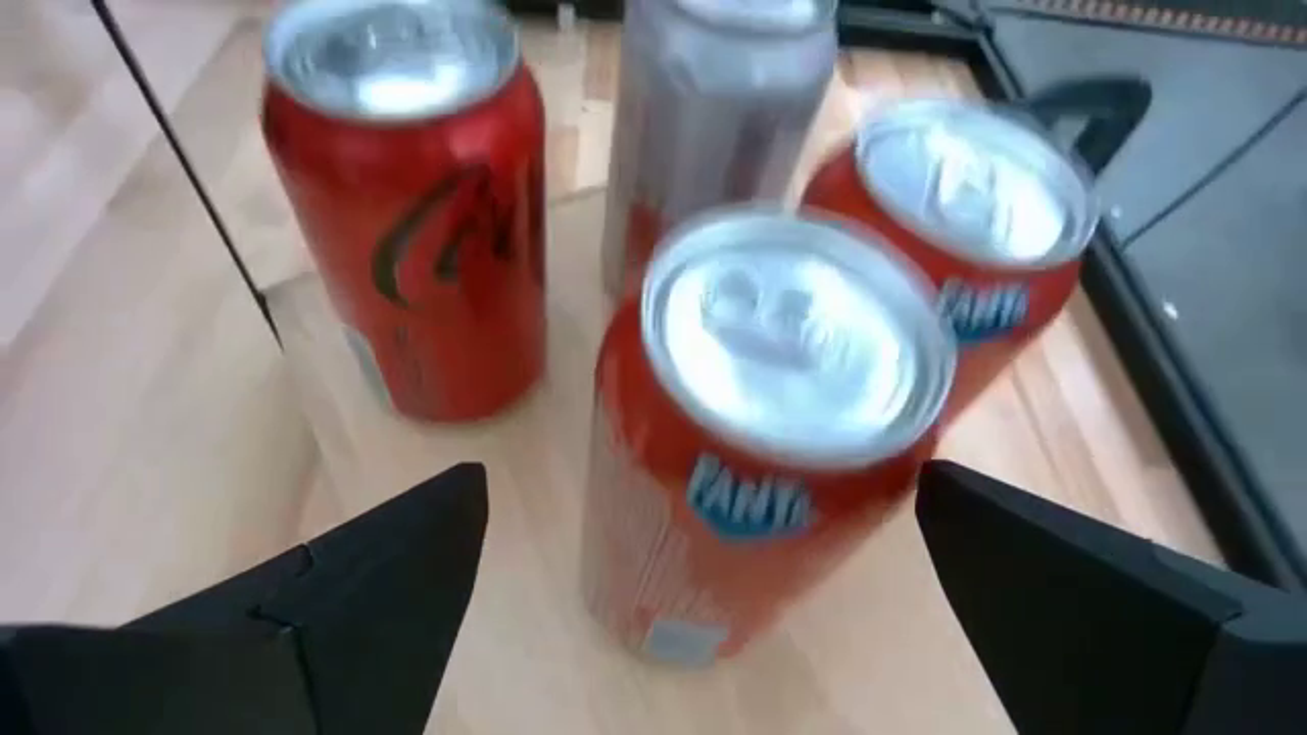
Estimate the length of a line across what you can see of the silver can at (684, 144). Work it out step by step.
Real span ≈ 5.9 cm
Endpoints: (614, 138), (799, 154)
Span in the image = √((799 - 614)² + (154 - 138)²) = 186 px
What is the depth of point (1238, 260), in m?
1.58
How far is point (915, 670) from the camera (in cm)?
20.1
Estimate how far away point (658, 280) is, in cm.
11.3
